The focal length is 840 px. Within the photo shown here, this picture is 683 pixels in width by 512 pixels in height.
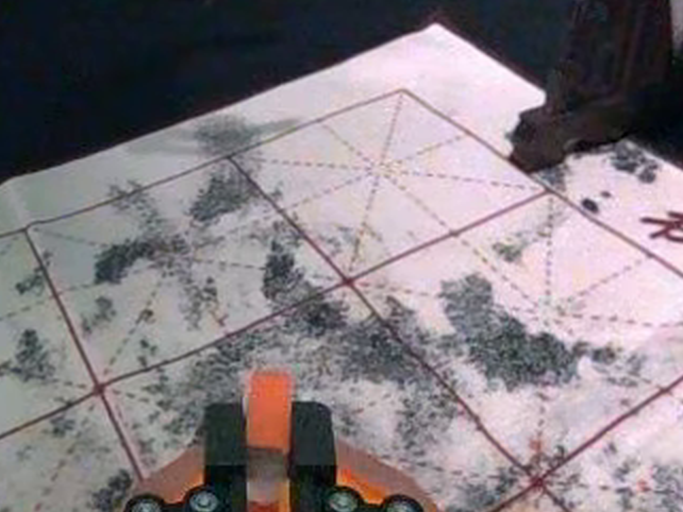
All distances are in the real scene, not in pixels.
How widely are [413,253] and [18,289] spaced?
0.505 feet

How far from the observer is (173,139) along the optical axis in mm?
393

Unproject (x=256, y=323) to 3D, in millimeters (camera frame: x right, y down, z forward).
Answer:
(-31, 24, 303)

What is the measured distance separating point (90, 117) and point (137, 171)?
5.8 cm

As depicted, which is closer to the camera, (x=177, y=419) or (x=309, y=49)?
(x=177, y=419)

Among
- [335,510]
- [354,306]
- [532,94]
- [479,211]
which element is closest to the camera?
[335,510]

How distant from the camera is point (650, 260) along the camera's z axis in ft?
1.050

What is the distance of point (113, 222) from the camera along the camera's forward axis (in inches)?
13.66

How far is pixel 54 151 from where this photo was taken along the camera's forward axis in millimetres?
388

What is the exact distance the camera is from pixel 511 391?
0.917 feet

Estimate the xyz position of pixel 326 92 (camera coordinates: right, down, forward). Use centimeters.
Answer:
(-0.8, -8.3, 41.9)

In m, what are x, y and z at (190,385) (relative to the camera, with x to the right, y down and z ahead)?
(-0.051, 0.043, 0.283)

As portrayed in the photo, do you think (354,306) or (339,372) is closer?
(339,372)

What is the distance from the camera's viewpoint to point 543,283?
0.315 meters

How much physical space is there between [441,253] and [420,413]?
0.075 m

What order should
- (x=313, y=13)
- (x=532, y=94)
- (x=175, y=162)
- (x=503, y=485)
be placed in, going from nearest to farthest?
(x=503, y=485), (x=175, y=162), (x=532, y=94), (x=313, y=13)

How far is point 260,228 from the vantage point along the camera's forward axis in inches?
13.50

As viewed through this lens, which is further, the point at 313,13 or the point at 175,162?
the point at 313,13

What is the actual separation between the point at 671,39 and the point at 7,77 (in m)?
0.331

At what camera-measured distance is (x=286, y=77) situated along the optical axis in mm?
432

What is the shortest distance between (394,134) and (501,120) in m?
0.049

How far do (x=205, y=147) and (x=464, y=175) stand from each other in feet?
0.388

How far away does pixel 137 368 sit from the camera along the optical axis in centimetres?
28.9
